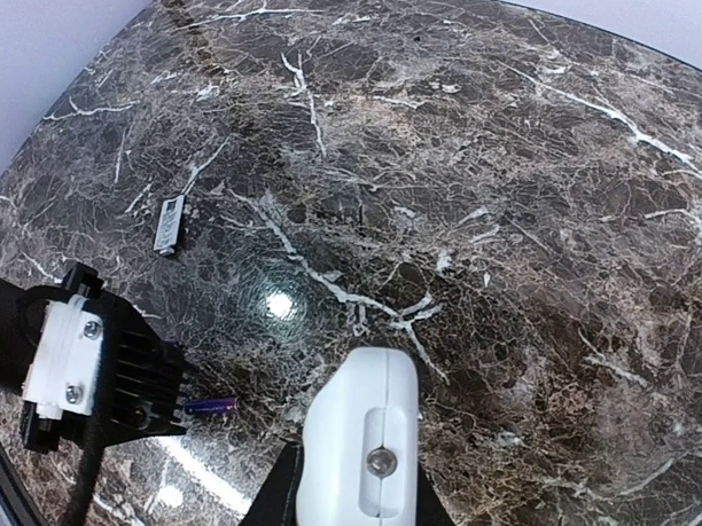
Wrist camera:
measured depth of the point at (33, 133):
50 cm
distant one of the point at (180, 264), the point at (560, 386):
the point at (180, 264)
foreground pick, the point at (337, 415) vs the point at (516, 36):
the point at (337, 415)
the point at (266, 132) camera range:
34 cm
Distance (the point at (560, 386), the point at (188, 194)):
33 cm
